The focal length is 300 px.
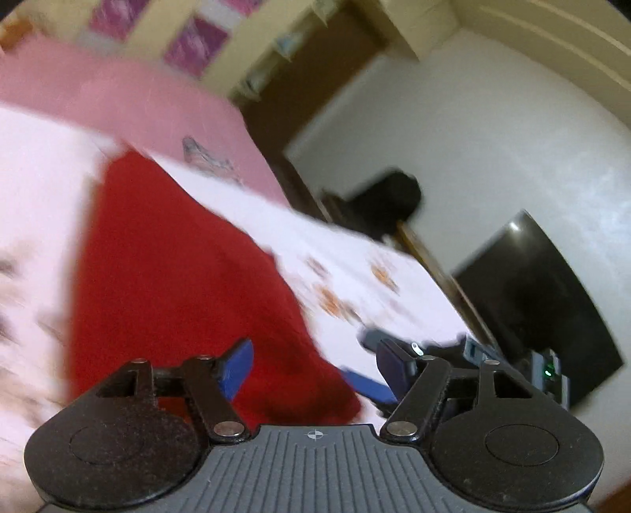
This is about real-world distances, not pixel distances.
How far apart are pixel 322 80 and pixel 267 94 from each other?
662 mm

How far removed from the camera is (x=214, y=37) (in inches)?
67.05

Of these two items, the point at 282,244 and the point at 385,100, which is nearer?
the point at 282,244

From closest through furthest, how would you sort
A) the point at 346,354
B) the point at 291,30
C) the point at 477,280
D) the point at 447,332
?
the point at 346,354 → the point at 447,332 → the point at 477,280 → the point at 291,30

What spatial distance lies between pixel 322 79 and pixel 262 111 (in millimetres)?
788

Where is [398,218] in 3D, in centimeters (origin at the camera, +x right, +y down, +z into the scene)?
(70.8, -48.1, 242.3)

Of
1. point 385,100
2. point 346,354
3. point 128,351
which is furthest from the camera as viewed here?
point 385,100

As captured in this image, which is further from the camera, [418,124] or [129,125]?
[418,124]

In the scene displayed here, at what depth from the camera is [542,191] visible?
5.647ft

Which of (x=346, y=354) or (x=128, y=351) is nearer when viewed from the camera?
(x=128, y=351)

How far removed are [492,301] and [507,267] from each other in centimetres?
24.0

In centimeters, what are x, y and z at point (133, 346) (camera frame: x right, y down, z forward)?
(-12.1, 4.7, 16.6)

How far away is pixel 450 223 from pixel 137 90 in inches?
91.89

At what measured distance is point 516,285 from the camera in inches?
61.35

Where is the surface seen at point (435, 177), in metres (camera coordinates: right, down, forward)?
(1.053, -0.860, 2.353)

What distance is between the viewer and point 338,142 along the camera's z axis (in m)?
3.098

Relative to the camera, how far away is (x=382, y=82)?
280.1 cm

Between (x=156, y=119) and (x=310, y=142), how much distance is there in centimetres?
272.1

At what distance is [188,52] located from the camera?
1716mm

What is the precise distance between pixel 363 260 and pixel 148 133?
84.2 cm

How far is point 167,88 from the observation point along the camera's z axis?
1.202 metres

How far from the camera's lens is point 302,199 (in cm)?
317.8

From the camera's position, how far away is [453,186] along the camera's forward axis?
88.33 inches
